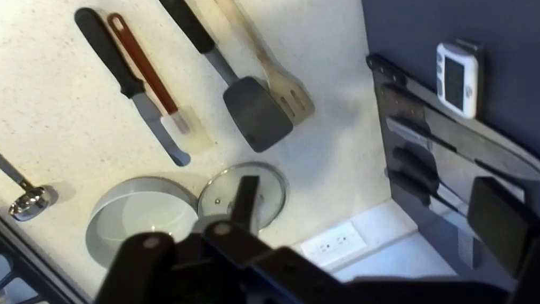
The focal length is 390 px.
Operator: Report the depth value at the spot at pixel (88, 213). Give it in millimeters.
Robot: 696 millimeters
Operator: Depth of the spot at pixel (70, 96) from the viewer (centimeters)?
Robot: 59.3 centimeters
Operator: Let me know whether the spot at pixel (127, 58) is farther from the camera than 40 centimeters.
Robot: yes
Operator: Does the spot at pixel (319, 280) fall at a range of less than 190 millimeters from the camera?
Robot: yes
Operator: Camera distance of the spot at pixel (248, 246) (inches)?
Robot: 4.3 inches
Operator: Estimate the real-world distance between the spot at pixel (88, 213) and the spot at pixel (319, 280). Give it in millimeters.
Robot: 693 millimeters
